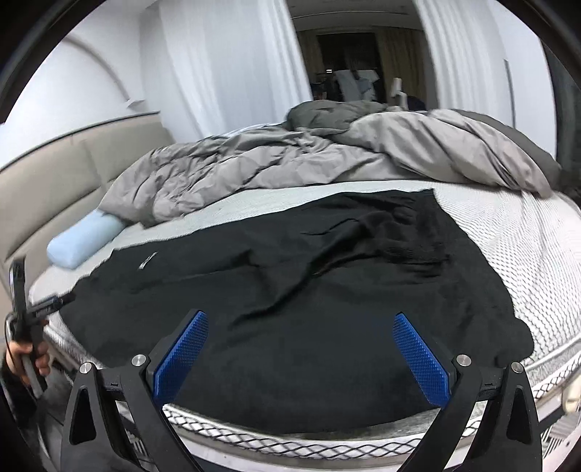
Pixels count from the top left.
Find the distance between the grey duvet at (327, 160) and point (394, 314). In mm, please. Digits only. 606
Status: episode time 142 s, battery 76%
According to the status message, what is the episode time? The episode time is 142 s.
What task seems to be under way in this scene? Spreading out or folding black clothing
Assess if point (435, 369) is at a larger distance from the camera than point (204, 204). no
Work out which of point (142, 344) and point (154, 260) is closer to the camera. point (142, 344)
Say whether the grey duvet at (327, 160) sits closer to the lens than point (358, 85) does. yes
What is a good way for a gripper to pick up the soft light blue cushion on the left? Pinch it gently by an edge
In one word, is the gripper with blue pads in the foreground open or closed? Open
